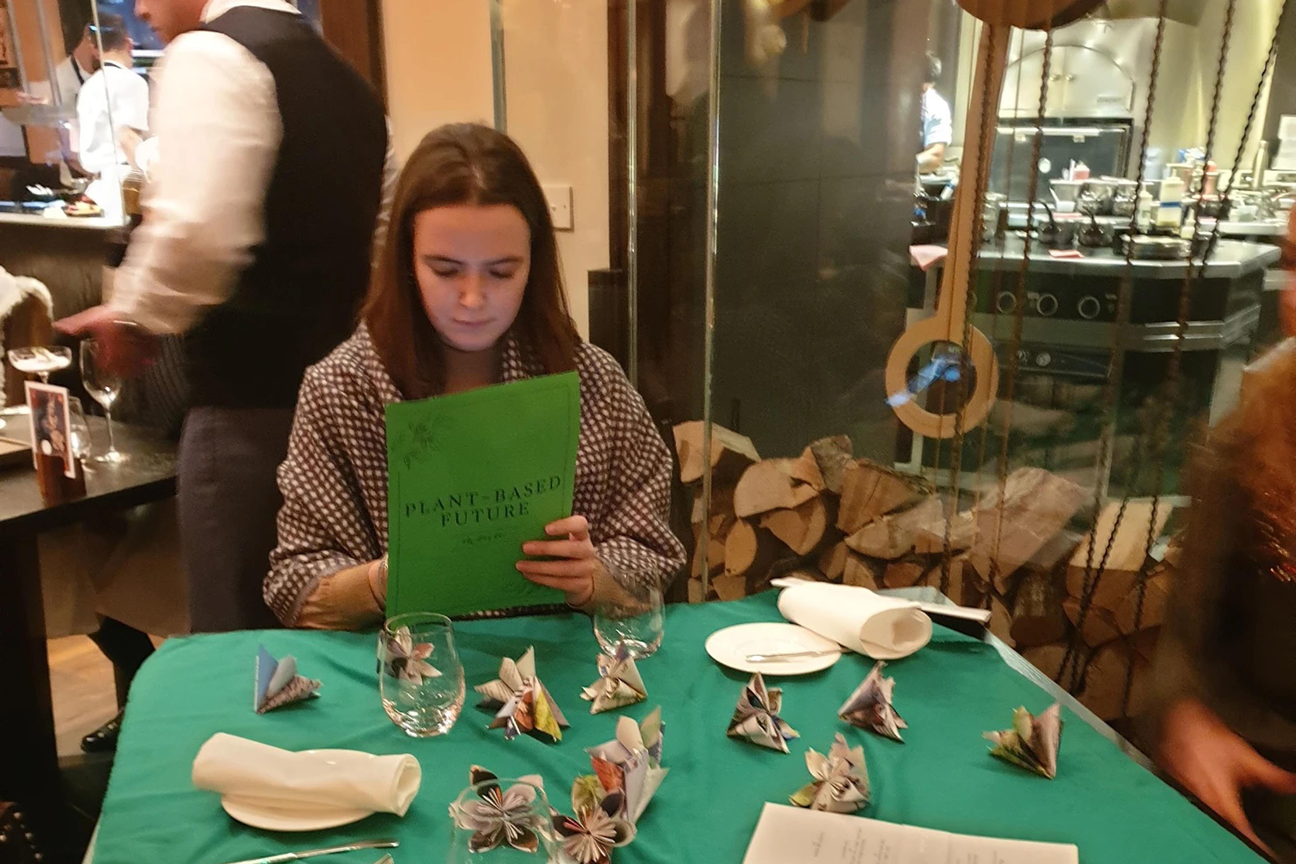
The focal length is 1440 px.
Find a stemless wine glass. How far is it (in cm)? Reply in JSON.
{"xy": [420, 674], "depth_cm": 151.7}
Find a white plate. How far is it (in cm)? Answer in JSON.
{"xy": [293, 814], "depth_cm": 138.0}
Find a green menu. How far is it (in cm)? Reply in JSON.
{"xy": [477, 491], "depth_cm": 169.0}
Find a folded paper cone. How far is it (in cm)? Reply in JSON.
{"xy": [305, 776], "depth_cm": 139.5}
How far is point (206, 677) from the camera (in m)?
1.626
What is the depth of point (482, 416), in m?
1.664
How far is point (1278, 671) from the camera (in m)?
1.729
